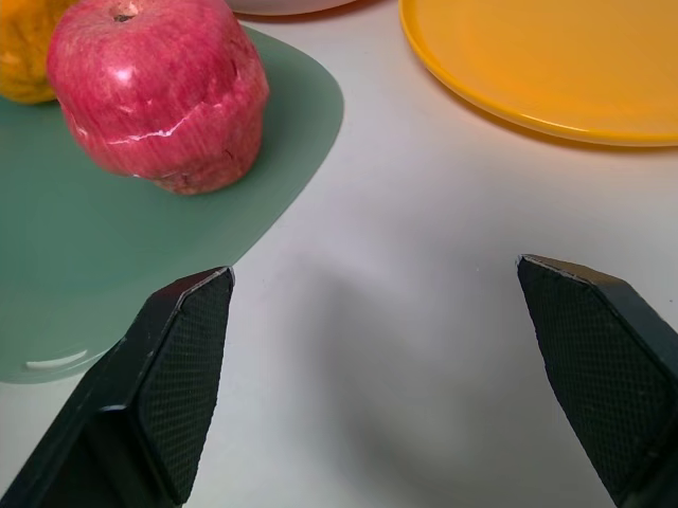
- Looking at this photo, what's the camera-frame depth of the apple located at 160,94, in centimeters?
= 12.9
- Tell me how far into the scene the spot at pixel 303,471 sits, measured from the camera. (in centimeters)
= 12.3
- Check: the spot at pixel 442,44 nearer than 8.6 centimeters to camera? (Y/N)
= N.
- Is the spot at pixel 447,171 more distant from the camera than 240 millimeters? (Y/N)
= N.
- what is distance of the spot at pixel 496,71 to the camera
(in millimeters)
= 197
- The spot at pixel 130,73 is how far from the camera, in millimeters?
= 126
